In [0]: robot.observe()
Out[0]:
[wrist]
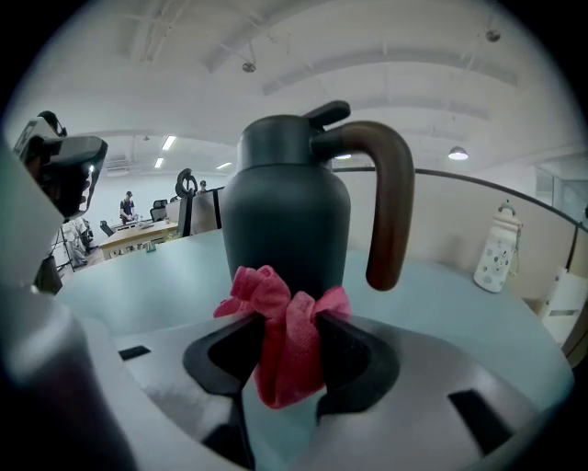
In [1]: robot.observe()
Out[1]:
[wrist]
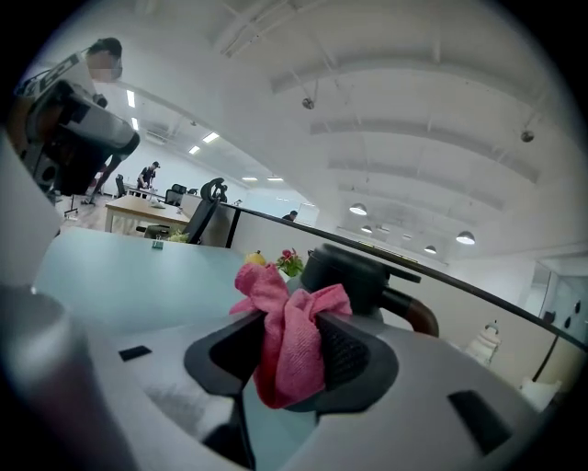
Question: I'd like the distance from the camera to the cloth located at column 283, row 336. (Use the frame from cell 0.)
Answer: approximately 8.8 cm

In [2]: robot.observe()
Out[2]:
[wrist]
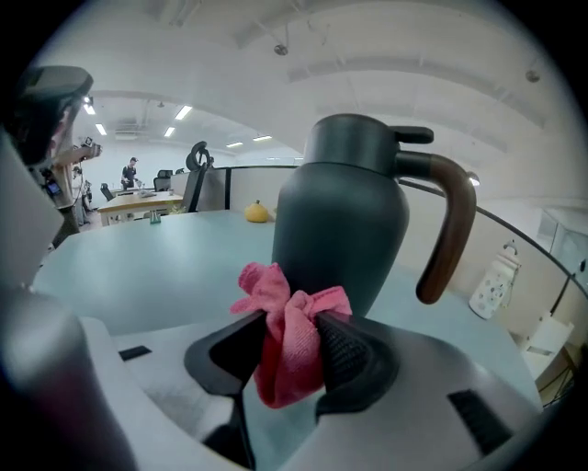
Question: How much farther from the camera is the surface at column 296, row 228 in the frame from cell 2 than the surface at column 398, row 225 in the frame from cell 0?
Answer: 3.9 cm

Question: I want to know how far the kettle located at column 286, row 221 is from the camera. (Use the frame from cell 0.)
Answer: approximately 9.1 cm

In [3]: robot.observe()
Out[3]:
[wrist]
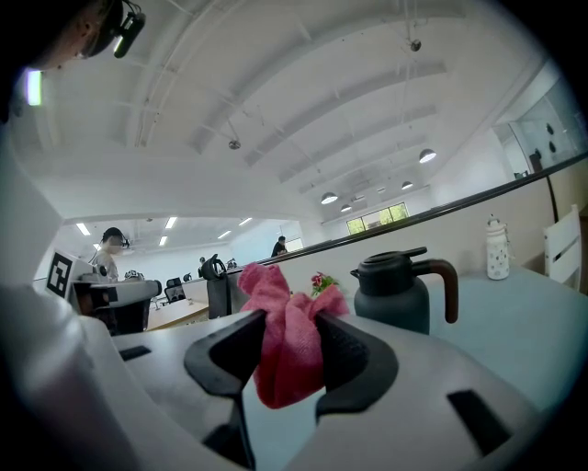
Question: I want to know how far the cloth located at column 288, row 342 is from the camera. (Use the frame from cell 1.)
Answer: approximately 8.2 cm

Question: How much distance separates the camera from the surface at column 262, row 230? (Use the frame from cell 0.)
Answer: approximately 9.5 cm

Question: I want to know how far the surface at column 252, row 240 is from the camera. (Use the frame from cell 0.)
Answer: approximately 10.0 cm

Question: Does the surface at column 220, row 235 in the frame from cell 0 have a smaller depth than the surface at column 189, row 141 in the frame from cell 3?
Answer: yes

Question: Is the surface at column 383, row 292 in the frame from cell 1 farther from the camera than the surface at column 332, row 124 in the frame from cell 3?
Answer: no

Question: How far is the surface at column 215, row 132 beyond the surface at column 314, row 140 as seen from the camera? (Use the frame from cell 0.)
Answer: approximately 192.9 cm

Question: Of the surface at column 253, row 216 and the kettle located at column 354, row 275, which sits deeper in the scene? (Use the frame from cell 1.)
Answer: the surface at column 253, row 216

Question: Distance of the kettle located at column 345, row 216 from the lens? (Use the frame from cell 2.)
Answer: approximately 8.7 cm

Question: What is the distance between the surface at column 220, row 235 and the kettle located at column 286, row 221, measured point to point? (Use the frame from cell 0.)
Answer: approximately 61.4 cm

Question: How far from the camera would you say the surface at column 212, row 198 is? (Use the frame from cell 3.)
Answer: approximately 255.2 cm

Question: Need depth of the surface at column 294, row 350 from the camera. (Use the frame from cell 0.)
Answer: approximately 7.8 cm

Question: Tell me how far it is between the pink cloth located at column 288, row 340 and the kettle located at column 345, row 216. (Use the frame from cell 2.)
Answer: approximately 8.9 cm

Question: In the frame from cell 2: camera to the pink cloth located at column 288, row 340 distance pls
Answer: approximately 7.8 cm

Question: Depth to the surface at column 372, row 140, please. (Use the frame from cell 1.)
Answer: approximately 264.2 cm

